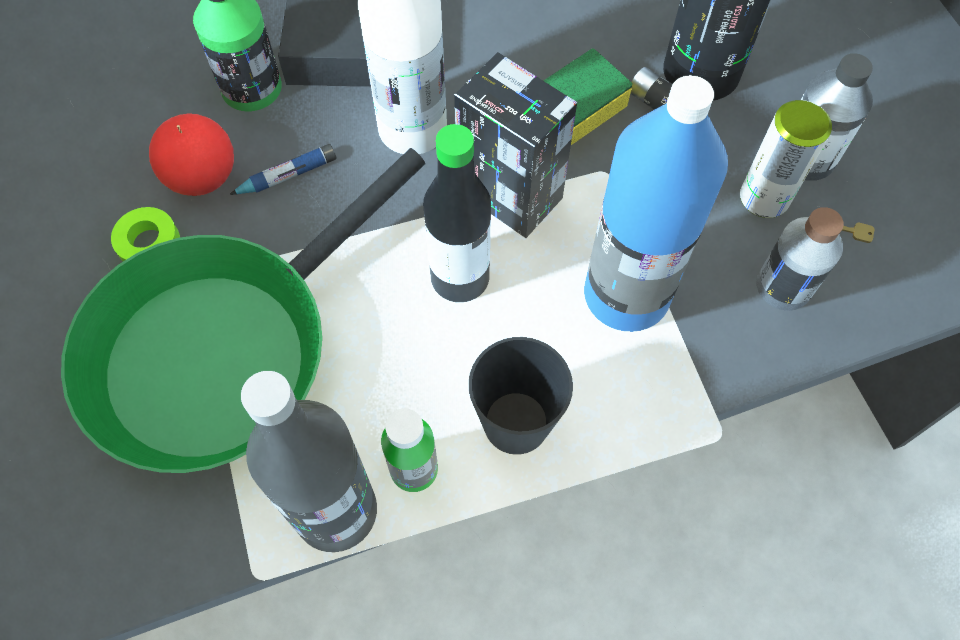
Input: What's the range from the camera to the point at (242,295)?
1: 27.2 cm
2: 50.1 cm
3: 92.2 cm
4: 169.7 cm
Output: 3
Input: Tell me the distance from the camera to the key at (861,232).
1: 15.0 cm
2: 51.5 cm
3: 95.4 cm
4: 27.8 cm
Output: 3
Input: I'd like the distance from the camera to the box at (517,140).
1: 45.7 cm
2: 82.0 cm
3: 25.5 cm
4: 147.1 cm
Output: 2
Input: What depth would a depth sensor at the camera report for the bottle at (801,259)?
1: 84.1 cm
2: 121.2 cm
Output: 1
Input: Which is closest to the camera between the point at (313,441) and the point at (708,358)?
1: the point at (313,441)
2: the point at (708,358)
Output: 1
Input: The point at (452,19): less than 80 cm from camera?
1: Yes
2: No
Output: 2
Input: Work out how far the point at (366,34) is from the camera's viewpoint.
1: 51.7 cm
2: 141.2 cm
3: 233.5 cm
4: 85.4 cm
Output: 4
